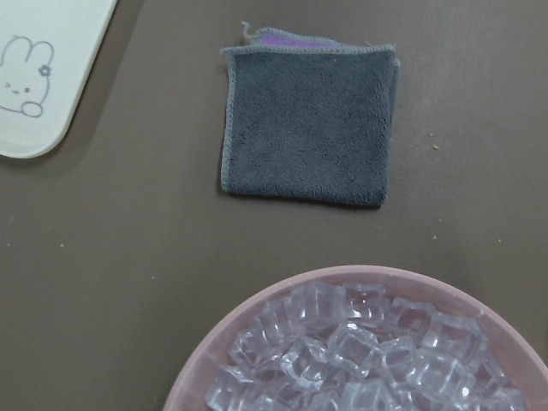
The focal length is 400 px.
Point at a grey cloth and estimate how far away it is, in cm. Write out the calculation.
Position in the image: (309, 110)
Opposite edges: (227, 122), (391, 126)
Apparent size = √((391 − 227)² + (126 − 122)²) = 164 px
Actual size ≈ 12.2 cm
Depth = focal length × actual size / apparent size = 400 × 12.2 / 164 = 29.8 cm
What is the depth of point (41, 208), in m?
0.30
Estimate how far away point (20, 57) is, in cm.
32.3
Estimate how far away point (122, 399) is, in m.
0.28
